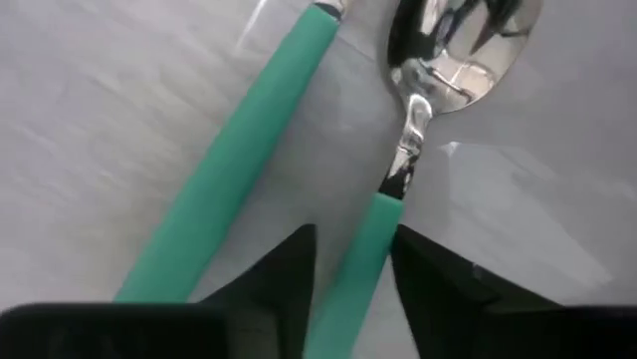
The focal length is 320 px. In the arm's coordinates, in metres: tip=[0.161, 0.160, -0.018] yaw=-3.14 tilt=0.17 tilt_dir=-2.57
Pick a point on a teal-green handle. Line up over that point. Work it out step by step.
Teal-green handle: at (339, 317)
Where the gripper would land: (350, 235)
Gap right in the image ≈ -0.008 m
Gap up in the image ≈ -0.013 m
Image right, in the arm's axes = (cos(yaw), sin(yaw)) = (cos(-3.14), sin(-3.14)) = (-1.000, -0.002)
Image up, in the arm's axes = (-sin(yaw), cos(yaw)) = (0.002, -1.000)
Move = gap right × image right + gap up × image up = -0.008 × (-1.000, -0.002) + (-0.013) × (0.002, -1.000) = (0.008, 0.013) m
Goal = tip + move = (0.161, 0.160) + (0.008, 0.013) = (0.169, 0.173) m
Length of the move = √(0.008² + 0.013²) = 0.015 m
Lined up before moving (within 0.02 m)? 0.015 < 0.02, so yes
